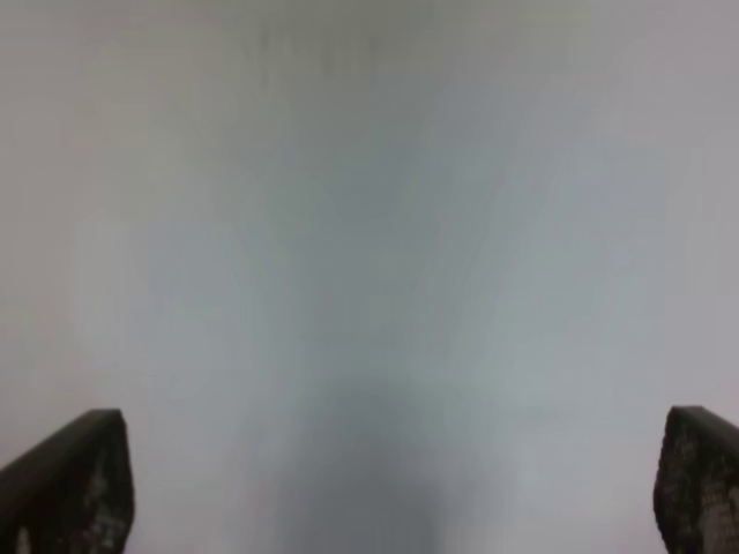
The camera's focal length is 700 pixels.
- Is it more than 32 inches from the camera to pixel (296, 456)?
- No
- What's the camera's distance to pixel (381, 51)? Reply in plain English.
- Close to 12.5 inches.
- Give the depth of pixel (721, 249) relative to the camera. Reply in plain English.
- Around 13.2 inches.
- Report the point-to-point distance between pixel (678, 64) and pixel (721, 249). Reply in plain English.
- Best guess: 3.5 inches.
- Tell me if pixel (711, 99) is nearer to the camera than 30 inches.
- Yes
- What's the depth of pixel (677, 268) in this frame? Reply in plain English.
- About 13.3 inches from the camera.
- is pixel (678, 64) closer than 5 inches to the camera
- No
